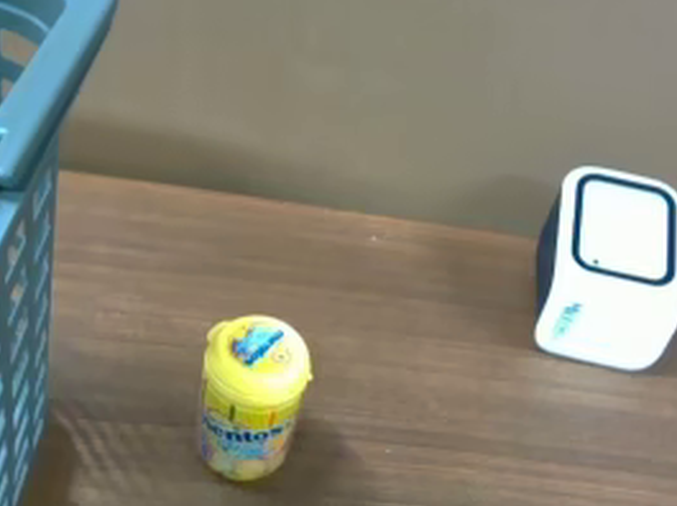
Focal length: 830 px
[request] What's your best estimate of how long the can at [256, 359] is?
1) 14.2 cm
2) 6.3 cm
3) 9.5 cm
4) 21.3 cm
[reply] 3) 9.5 cm
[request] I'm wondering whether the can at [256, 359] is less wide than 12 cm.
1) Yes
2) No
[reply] 1) Yes
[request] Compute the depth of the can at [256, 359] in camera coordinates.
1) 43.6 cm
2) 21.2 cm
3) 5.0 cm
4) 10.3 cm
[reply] 1) 43.6 cm
